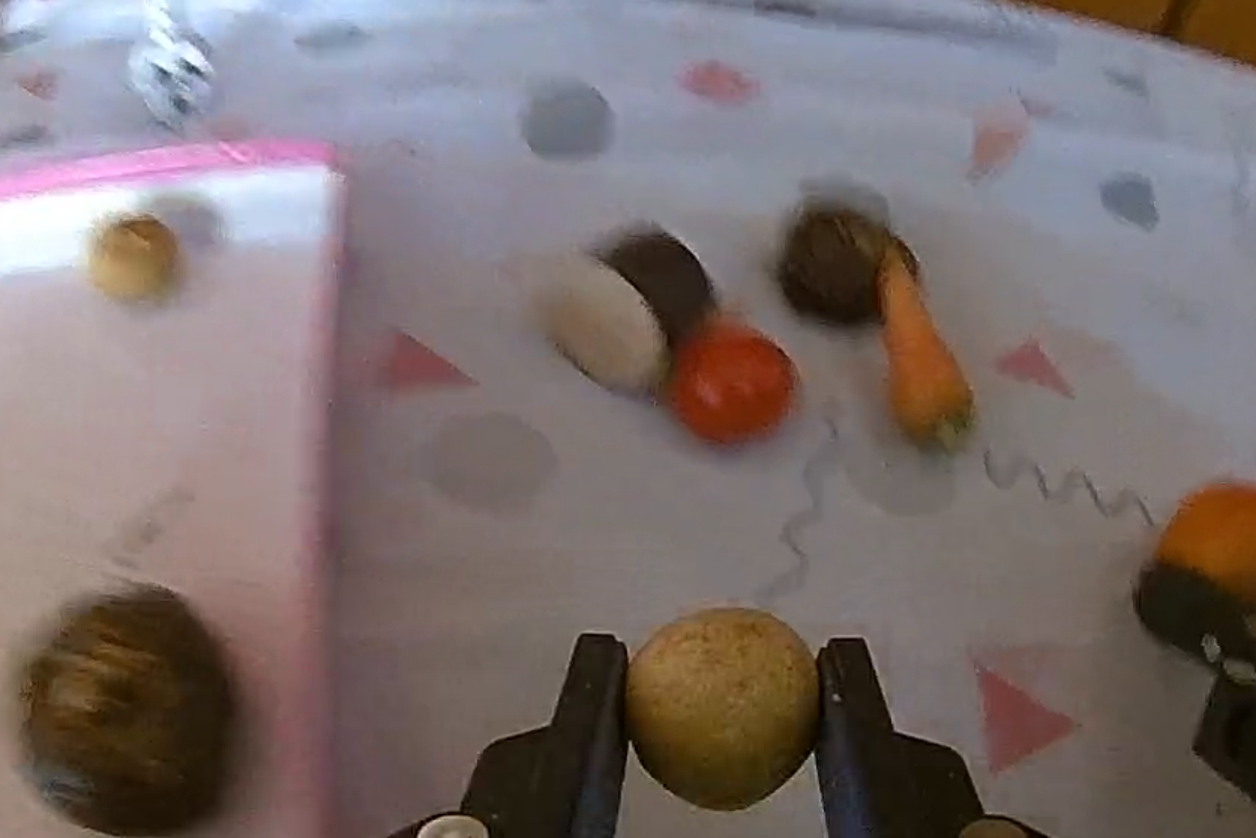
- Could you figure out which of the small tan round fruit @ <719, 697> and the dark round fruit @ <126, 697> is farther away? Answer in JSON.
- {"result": "dark round fruit"}
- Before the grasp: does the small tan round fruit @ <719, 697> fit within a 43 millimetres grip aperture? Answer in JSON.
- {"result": true}
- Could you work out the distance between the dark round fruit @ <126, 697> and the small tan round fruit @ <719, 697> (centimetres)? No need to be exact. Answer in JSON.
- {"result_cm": 10}
